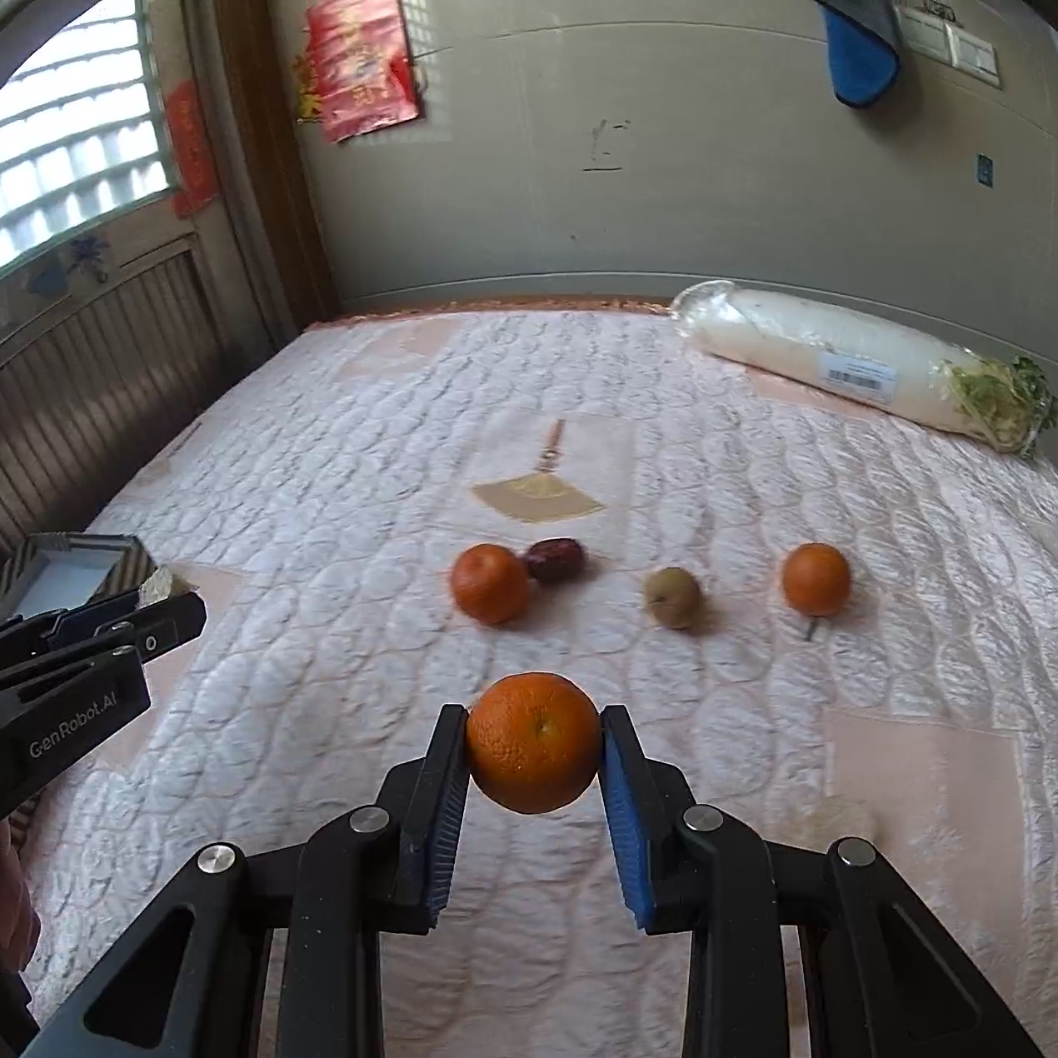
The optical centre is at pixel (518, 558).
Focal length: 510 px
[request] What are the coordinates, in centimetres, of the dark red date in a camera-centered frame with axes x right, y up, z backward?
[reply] 1.5, 1.5, -22.9
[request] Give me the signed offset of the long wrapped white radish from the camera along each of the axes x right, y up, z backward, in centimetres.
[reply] 23.2, 16.1, -29.0
